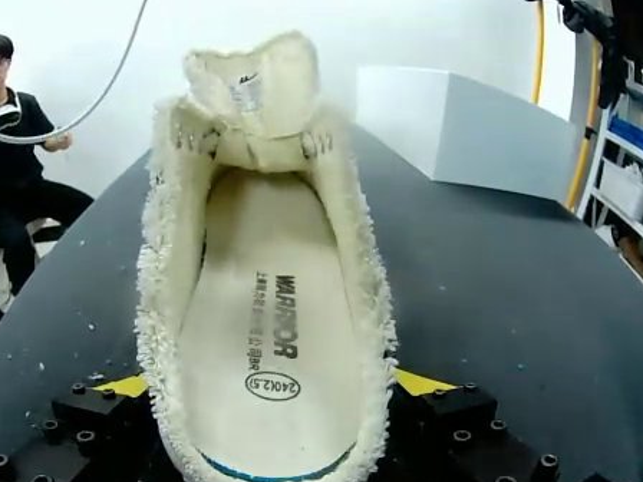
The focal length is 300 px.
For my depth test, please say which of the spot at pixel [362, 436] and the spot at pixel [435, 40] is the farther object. the spot at pixel [435, 40]
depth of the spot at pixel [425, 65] 1320mm
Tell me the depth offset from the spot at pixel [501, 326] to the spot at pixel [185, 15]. 856mm
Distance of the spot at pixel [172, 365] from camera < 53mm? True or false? false
